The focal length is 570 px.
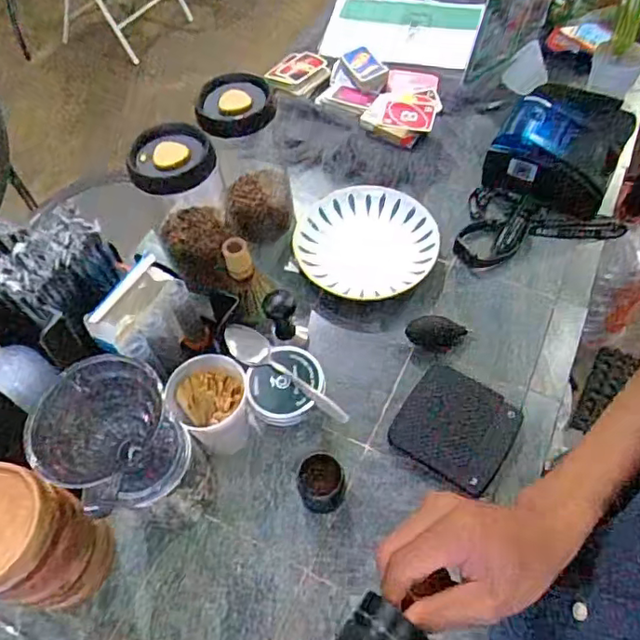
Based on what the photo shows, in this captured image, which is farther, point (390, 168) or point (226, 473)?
point (390, 168)

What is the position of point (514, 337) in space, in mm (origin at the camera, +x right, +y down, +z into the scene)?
(256, 22, 744)

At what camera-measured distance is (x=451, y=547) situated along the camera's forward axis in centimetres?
38.1

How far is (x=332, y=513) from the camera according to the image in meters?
0.642

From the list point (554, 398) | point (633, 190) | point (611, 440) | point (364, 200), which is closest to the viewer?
point (611, 440)

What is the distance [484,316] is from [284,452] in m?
0.319

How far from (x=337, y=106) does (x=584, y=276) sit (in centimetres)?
51.2

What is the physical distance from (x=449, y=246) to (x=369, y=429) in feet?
1.002

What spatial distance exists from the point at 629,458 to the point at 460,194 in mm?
542

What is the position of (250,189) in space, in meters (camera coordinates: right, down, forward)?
(-0.102, -0.193, 0.830)

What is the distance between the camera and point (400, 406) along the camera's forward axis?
702mm

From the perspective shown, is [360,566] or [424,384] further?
[424,384]

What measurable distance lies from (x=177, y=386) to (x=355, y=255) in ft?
1.096

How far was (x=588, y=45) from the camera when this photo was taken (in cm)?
102.9

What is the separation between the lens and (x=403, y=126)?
921mm

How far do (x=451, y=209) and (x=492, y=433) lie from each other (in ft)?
1.163

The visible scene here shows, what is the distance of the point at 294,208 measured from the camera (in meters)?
0.842

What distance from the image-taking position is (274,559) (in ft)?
2.037

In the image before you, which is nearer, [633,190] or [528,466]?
[528,466]

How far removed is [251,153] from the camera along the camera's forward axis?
3.112 ft

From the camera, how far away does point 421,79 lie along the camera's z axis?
103.2 centimetres

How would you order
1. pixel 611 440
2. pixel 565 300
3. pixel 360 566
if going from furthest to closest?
1. pixel 565 300
2. pixel 360 566
3. pixel 611 440

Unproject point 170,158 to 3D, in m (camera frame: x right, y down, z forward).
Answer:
(-0.172, -0.186, 0.647)
